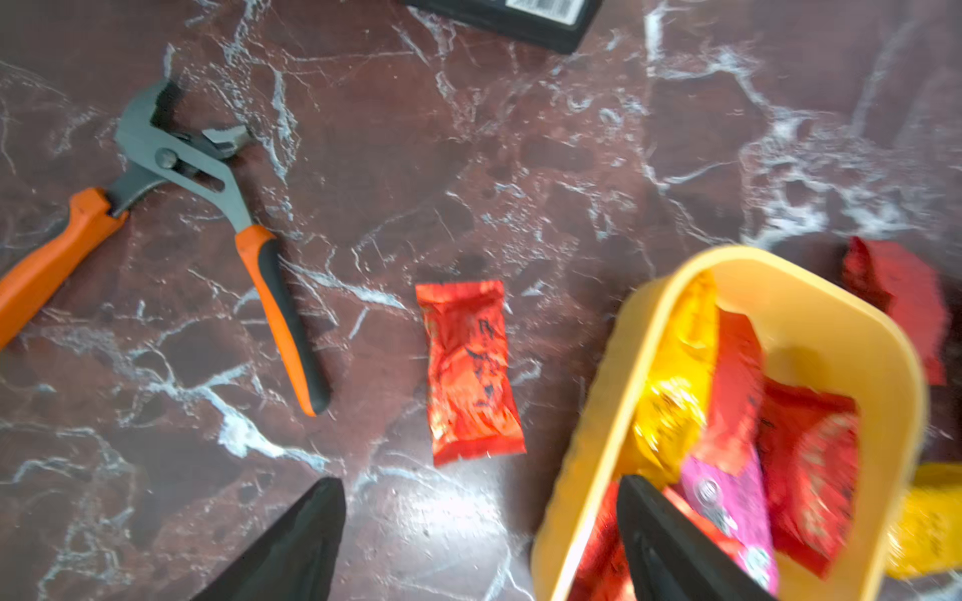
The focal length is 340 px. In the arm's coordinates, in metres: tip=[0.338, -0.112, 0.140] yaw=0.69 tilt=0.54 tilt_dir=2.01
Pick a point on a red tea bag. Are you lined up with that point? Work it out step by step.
Red tea bag: at (472, 411)
Spot straight below the gripper: (455, 405)
Offset right in the image ≈ 0.010 m
Offset up in the image ≈ -0.004 m
Image right, in the arm's axes = (cos(yaw), sin(yaw)) = (cos(0.69), sin(0.69)) = (0.771, 0.637)
Image up, in the arm's axes = (-sin(yaw), cos(yaw)) = (-0.637, 0.771)
Move = offset right * image right + offset up * image up = 0.010 * (0.771, 0.637) + (-0.004) * (-0.637, 0.771) = (0.010, 0.003) m
Goal = tip + move = (0.338, -0.112) + (0.010, 0.003) = (0.348, -0.109) m
Distance to move = sqrt(0.010^2 + 0.003^2) = 0.010 m
Lined up (within 0.02 m)? 0.010 < 0.02, so yes
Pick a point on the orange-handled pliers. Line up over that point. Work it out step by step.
Orange-handled pliers: at (175, 157)
Spot straight below the gripper: (455, 405)
Offset right in the image ≈ -0.159 m
Offset up in the image ≈ 0.133 m
Image right, in the arm's axes = (cos(yaw), sin(yaw)) = (cos(0.69), sin(0.69)) = (0.771, 0.637)
Image up, in the arm's axes = (-sin(yaw), cos(yaw)) = (-0.637, 0.771)
Move = offset right * image right + offset up * image up = -0.159 * (0.771, 0.637) + 0.133 * (-0.637, 0.771) = (-0.207, 0.001) m
Goal = tip + move = (0.338, -0.112) + (-0.207, 0.001) = (0.131, -0.111) m
Distance to move = sqrt((-0.207)^2 + 0.001^2) = 0.207 m
Lined up to begin with (within 0.02 m)? 0.207 >= 0.02, so no
